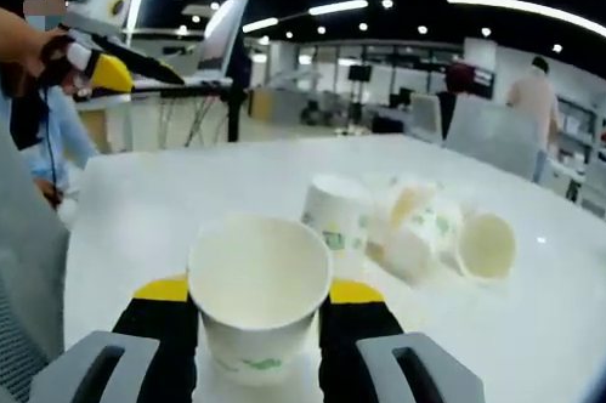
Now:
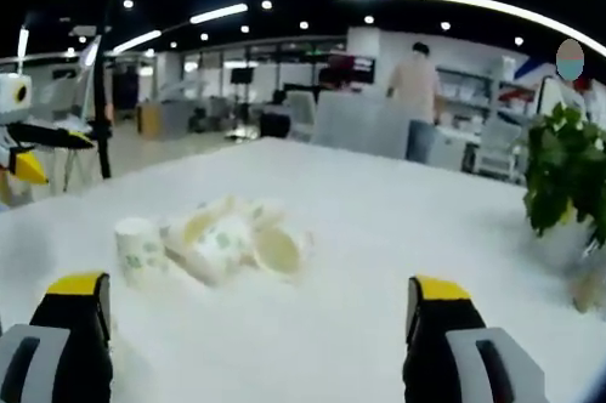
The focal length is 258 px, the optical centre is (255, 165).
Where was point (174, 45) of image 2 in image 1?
[289, 35]
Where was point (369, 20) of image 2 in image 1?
[486, 31]
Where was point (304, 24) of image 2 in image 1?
[422, 29]
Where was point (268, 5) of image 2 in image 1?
[389, 4]
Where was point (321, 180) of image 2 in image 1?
[472, 184]
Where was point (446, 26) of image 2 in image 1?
[558, 48]
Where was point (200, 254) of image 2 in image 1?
[418, 237]
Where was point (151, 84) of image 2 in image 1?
[264, 71]
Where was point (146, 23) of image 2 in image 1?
[263, 10]
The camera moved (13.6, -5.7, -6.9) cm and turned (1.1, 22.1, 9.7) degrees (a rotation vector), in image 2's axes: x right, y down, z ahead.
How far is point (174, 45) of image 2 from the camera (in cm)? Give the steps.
Match in image 1: (289, 35)
Lens distortion: too large to triangulate
Depth ≈ 545.3 cm
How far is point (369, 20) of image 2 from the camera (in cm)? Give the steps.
Match in image 1: (486, 31)
Lens distortion: too large to triangulate
Depth ≈ 403.3 cm
